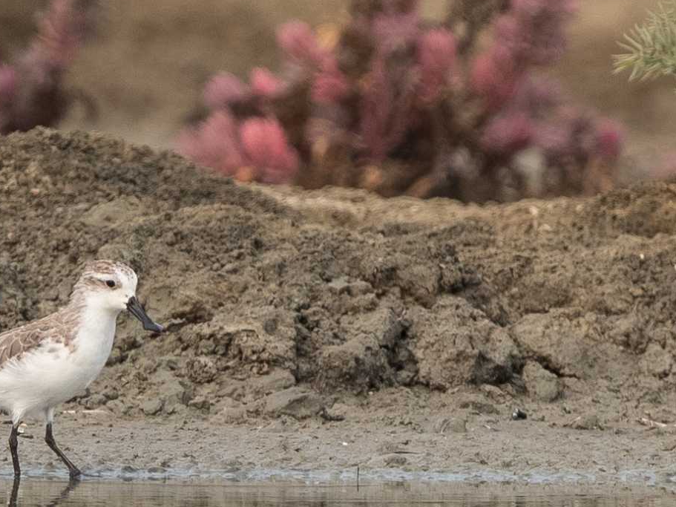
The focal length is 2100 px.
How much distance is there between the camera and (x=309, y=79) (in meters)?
17.4

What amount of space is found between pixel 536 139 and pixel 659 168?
261 cm

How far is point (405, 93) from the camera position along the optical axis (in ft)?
55.9

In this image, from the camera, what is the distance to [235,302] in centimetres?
1166

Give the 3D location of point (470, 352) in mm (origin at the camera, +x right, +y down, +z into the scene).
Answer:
(715, 532, 11345)

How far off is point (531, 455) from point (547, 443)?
0.96 feet

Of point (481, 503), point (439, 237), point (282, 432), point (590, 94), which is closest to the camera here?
point (481, 503)

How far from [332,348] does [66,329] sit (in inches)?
81.0

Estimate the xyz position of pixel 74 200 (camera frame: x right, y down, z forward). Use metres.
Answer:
(-1.62, -0.32, 12.85)

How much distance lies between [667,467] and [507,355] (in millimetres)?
1629

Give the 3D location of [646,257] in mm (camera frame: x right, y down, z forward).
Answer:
(1808, 24, 12434)

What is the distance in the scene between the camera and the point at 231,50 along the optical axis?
1157 inches

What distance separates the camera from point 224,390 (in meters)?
11.1

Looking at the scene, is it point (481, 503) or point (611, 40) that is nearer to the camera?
point (481, 503)

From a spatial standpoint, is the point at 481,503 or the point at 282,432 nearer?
the point at 481,503

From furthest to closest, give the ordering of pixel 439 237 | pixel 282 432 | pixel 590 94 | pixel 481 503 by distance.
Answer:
pixel 590 94 > pixel 439 237 > pixel 282 432 > pixel 481 503

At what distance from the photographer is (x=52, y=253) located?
483 inches

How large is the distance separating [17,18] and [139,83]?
2.20 metres

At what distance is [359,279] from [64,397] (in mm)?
2543

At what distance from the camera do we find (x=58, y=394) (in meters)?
9.66

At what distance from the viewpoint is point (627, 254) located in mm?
12508

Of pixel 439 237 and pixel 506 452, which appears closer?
pixel 506 452

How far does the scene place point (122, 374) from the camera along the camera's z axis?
11.4 m
